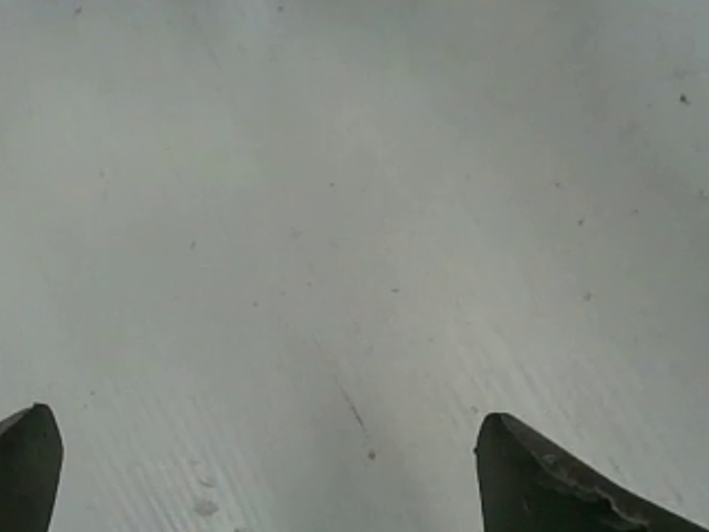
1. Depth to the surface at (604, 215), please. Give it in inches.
11.0 inches.
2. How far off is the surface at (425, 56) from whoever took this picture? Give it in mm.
294 millimetres.
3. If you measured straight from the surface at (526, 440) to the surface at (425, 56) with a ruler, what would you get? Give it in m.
0.190 metres.
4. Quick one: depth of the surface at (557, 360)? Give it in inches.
10.6 inches.
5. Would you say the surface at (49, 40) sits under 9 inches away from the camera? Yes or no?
No.
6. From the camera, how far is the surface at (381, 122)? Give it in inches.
11.4 inches.
